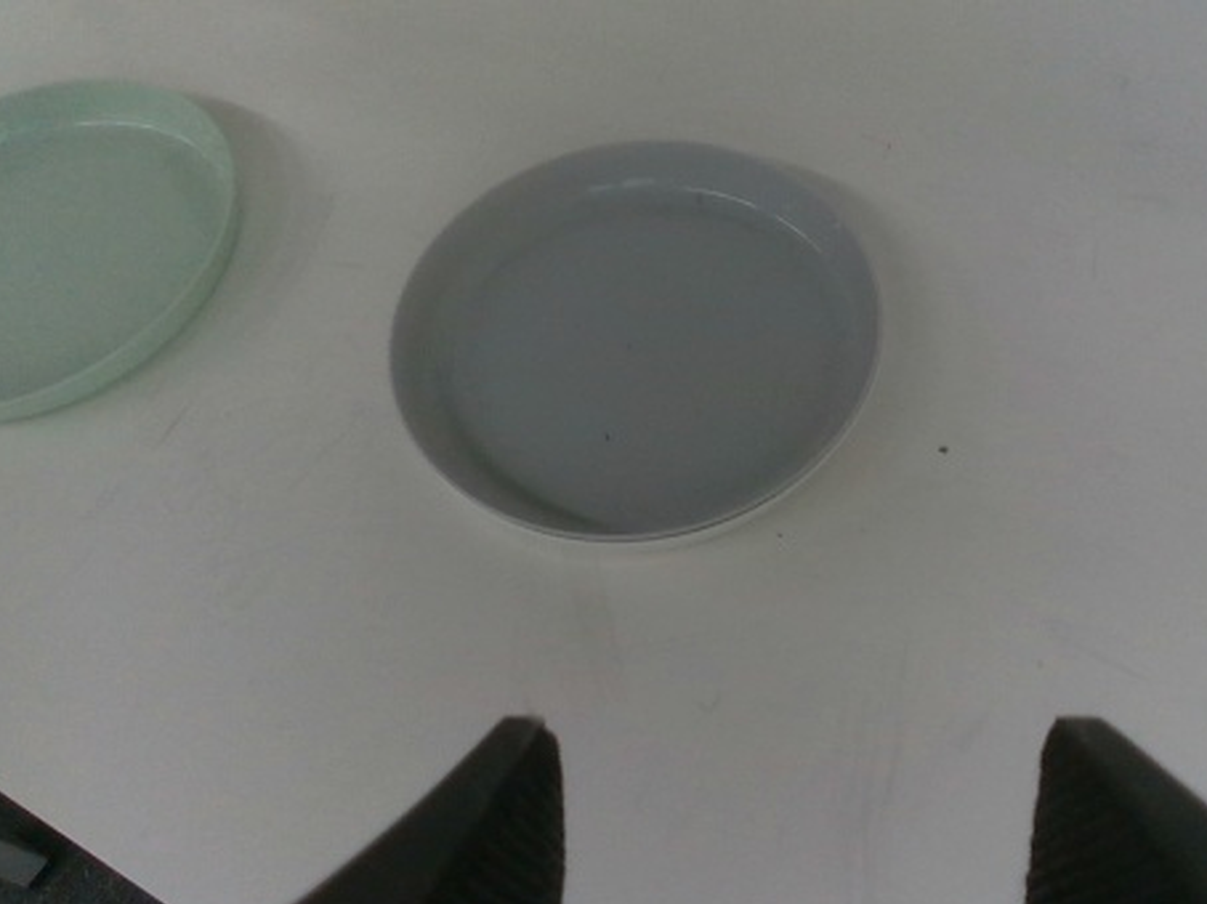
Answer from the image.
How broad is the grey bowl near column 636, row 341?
18.3 centimetres, roughly.
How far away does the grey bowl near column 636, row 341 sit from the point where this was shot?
Maybe 46.5 centimetres.
